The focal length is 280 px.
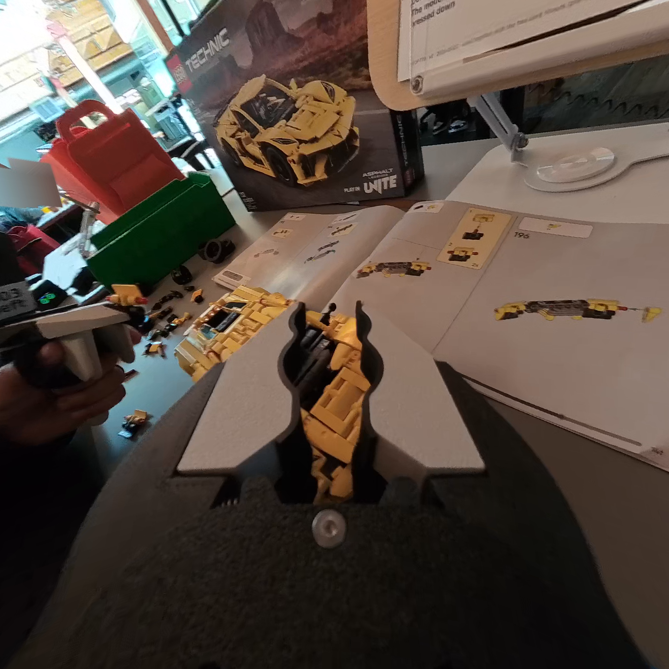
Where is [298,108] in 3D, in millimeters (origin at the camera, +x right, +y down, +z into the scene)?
(-50, -312, 389)

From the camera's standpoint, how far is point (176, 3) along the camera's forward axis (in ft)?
13.36

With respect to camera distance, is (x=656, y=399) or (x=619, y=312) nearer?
(x=656, y=399)

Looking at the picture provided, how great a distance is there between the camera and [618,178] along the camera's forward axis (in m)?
0.27

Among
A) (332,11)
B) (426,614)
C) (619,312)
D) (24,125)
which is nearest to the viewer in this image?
(426,614)

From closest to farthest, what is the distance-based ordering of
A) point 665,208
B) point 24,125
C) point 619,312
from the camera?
point 619,312 < point 665,208 < point 24,125

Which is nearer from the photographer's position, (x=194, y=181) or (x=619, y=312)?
(x=619, y=312)

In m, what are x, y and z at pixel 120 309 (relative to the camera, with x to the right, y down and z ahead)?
(-0.164, -0.019, 0.216)

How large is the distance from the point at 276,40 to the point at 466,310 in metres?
0.39

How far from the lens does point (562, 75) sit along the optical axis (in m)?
0.19

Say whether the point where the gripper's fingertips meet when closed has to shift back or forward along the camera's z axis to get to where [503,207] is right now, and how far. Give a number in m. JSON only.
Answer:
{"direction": "forward", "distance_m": 0.151}

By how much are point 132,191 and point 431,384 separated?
1.20m

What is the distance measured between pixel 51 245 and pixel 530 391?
138.55 inches

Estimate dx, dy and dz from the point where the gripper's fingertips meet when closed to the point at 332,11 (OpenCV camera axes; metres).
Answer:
(-0.002, -0.320, 0.139)

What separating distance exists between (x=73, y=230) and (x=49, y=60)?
3.28m

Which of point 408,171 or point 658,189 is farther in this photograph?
point 408,171

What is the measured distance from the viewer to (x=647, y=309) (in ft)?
0.61

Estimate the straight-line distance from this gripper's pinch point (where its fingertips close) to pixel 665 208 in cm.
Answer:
29.1

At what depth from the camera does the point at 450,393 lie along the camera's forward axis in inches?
3.23

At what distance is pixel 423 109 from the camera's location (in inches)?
87.15

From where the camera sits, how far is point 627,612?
0.12 metres

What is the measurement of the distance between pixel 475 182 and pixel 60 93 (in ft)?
20.87

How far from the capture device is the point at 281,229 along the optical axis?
1.617ft

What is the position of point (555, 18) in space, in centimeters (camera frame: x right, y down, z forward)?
(14.0, -20.1, 17.8)

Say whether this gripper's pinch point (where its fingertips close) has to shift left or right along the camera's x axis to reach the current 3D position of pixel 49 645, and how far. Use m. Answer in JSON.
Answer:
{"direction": "left", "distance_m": 0.040}

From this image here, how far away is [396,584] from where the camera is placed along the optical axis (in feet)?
0.14

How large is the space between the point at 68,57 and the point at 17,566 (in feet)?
21.44
